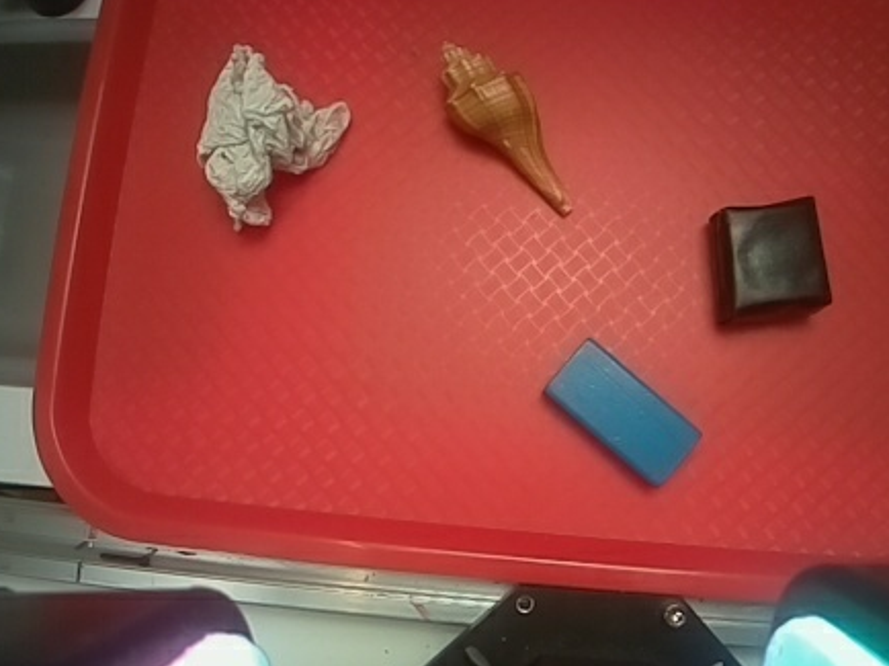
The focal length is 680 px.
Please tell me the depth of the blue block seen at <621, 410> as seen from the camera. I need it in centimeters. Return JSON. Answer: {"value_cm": 28.8}
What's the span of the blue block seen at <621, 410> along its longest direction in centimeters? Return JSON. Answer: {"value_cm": 6.4}
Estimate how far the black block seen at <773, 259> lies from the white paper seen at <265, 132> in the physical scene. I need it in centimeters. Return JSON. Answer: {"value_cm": 21.6}
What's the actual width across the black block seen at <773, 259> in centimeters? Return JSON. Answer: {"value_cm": 4.6}
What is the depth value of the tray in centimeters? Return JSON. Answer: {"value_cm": 28.7}
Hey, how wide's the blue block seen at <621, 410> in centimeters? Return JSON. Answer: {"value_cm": 3.1}
